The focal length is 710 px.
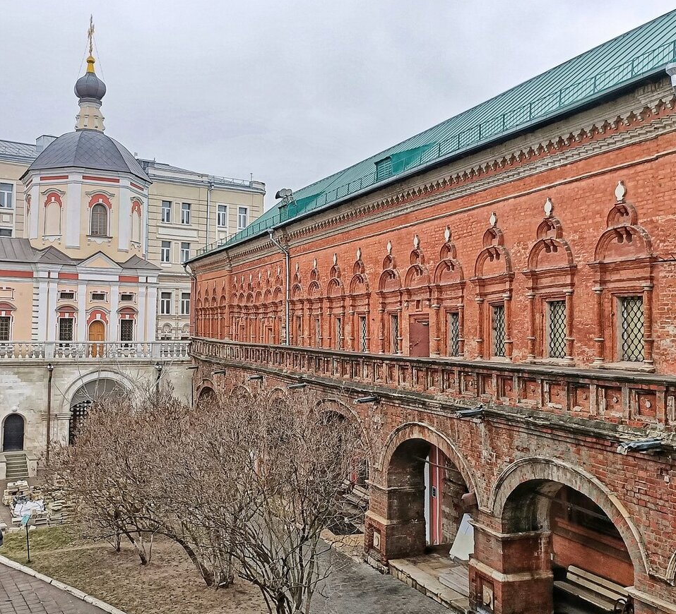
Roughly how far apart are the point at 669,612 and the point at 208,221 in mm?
45376

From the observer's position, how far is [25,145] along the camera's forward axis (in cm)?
5068

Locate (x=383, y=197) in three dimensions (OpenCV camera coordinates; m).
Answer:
(1.21, -2.89, 18.68)

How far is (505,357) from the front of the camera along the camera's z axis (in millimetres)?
14671

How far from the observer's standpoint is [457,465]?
13918mm

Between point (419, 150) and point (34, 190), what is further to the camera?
point (34, 190)

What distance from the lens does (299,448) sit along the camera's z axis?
13.8 meters

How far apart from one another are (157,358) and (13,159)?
2154cm

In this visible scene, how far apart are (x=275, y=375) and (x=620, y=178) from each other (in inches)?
520

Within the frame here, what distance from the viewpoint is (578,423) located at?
35.0 ft

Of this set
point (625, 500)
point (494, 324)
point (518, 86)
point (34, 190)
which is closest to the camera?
point (625, 500)

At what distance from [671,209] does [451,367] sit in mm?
5000

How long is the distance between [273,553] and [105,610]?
410cm

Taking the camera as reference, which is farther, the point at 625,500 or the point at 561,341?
the point at 561,341

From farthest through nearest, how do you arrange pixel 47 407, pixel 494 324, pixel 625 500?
pixel 47 407 > pixel 494 324 > pixel 625 500

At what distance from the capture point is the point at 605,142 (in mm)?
12021

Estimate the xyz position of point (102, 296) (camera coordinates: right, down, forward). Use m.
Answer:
(-12.61, -0.55, 37.87)

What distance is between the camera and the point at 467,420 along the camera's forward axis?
13495mm

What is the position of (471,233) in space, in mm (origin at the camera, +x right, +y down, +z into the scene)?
(2915, -1597, 15522)

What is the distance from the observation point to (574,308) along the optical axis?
12807 millimetres

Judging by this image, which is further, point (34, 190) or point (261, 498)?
point (34, 190)

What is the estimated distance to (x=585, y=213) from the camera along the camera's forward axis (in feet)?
41.1

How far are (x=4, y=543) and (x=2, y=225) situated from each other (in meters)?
32.7
